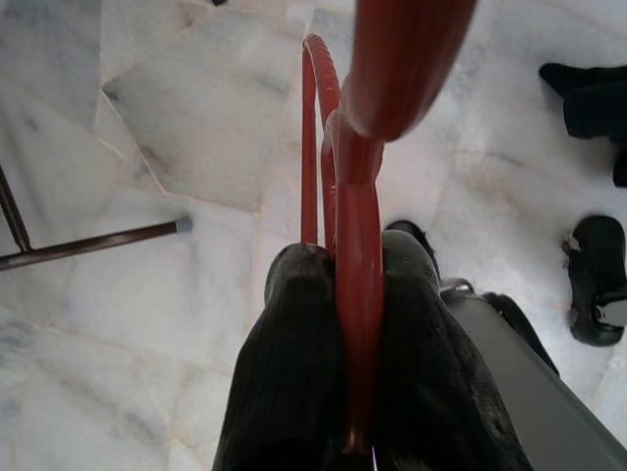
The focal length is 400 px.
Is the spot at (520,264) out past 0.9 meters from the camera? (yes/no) no
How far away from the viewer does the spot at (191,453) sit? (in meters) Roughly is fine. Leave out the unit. 0.71
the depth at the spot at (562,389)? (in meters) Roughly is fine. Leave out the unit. 0.21
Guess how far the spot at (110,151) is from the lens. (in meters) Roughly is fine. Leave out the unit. 0.66
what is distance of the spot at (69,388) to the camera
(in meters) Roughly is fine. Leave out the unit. 0.73
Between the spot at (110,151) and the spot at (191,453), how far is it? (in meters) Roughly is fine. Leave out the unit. 0.55
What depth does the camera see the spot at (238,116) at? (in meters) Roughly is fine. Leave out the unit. 0.62
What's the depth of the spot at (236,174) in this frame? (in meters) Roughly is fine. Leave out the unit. 0.63
